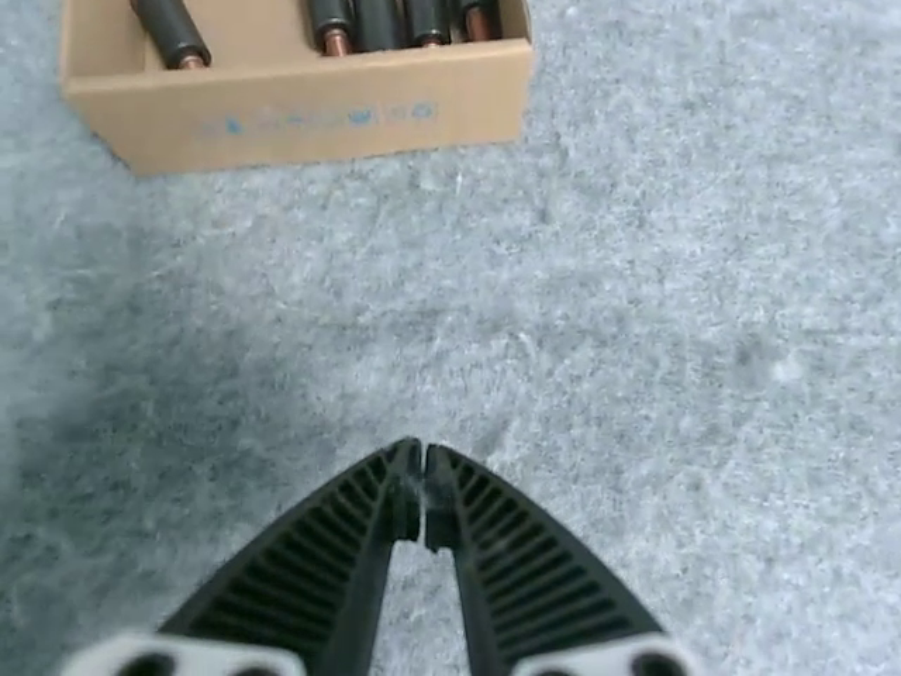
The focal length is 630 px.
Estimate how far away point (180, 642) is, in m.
0.07
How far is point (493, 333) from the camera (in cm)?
23.1
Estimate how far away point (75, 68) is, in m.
0.21
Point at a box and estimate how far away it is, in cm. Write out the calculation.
Location: (297, 119)
Endpoints: (61, 87), (527, 87)
Size in pixels = 527 - 61 = 466 px
Real size ≈ 15.2 cm
Distance from the camera = focal length · real size / size in pixels = 630 · 15.2 / 466 = 20.5 cm
